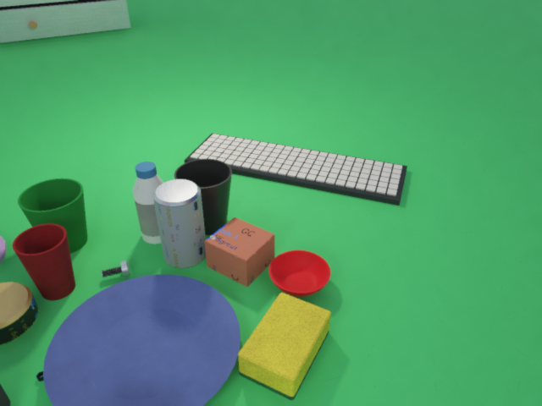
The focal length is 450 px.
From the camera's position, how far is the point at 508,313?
60.6 cm

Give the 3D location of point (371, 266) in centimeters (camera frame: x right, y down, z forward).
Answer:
(15.2, 9.7, 67.9)

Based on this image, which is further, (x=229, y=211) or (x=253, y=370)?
(x=229, y=211)

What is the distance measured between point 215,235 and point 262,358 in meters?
0.213

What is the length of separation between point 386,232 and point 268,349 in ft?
1.084

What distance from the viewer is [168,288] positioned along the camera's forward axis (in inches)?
24.47

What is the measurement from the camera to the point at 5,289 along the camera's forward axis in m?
0.590

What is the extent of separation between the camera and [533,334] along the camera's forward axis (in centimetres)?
57.8

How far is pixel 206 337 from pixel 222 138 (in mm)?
528

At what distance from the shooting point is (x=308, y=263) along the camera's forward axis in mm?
665

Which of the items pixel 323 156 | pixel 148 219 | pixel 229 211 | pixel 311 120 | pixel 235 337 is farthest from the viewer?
pixel 311 120

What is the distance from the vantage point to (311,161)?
2.977 feet

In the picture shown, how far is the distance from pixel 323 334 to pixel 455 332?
0.575 feet

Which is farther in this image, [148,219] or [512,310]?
[148,219]

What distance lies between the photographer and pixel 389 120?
1.108 m

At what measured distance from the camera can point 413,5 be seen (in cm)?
220.0

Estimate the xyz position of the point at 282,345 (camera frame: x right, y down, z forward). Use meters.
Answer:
(0.013, 0.164, 0.514)
